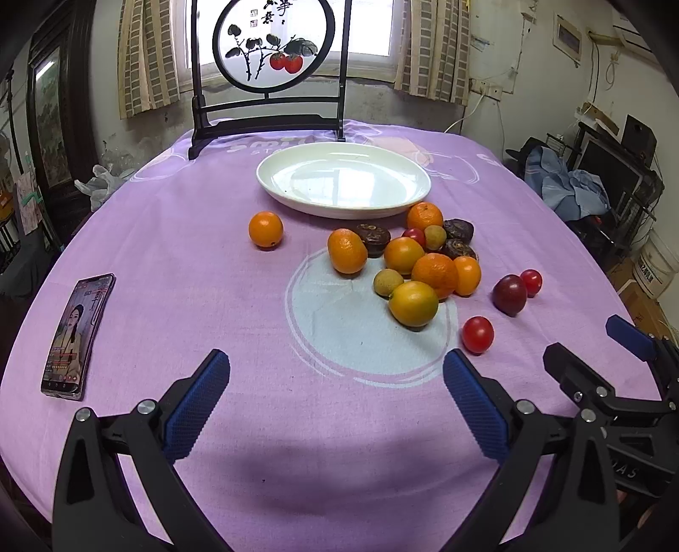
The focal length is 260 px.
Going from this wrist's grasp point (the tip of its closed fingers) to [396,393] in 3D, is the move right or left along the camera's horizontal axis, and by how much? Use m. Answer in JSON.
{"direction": "right", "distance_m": 0.044}

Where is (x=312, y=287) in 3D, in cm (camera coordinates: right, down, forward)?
(-2.2, 0.7, 24.1)

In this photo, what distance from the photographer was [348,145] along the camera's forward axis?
44.4cm

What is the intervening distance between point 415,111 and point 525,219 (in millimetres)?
960

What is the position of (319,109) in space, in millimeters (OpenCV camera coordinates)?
(-73, -785, 1017)

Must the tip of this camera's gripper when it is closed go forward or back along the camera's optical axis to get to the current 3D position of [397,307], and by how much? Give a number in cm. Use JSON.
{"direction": "forward", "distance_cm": 7.2}

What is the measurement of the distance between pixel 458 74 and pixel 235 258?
114.0 centimetres

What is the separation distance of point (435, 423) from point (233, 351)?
161mm

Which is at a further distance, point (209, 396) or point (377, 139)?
point (377, 139)

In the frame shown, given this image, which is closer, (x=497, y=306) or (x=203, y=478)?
(x=203, y=478)

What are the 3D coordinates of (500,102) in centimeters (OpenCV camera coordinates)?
(85.7, -92.0, 92.0)

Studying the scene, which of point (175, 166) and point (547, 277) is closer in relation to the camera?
point (547, 277)

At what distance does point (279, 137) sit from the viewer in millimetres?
542

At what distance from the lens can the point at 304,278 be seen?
0.248 meters

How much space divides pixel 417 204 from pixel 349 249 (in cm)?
12.3

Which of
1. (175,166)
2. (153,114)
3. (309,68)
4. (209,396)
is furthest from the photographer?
(153,114)

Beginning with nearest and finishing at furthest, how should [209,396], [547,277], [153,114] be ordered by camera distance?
[209,396]
[547,277]
[153,114]

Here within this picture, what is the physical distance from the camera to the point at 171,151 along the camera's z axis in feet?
1.603

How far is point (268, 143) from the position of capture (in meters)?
0.511

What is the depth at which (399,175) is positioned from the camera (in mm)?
405

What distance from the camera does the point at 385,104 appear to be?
1.002 metres

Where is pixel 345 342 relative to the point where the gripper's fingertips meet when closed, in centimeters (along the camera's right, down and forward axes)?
(0.8, 1.4, 7.1)

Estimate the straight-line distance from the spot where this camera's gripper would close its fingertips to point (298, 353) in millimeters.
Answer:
72

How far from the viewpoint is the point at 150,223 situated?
0.301m

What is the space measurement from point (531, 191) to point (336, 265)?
1.806 ft

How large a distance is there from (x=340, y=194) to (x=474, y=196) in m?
0.240

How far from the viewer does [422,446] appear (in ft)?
0.468
